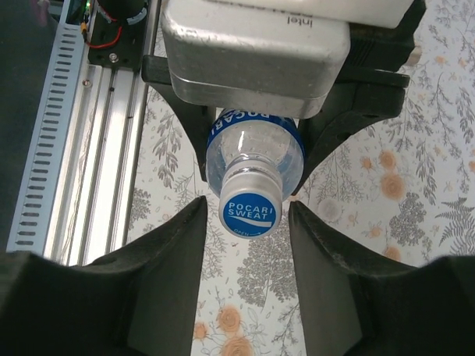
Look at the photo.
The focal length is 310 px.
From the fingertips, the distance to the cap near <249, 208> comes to 10mm.
